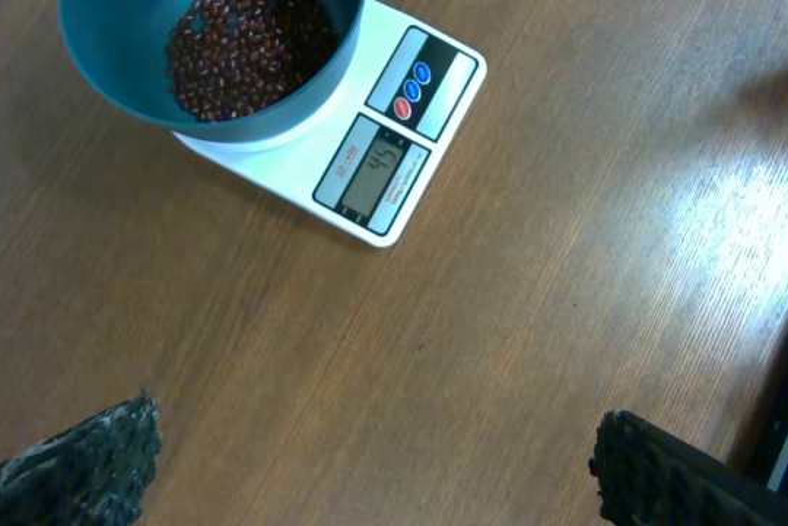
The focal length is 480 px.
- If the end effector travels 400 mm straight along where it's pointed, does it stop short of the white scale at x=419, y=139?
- no
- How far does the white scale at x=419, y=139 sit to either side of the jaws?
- right by 23 mm
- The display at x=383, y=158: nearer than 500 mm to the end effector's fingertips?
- yes
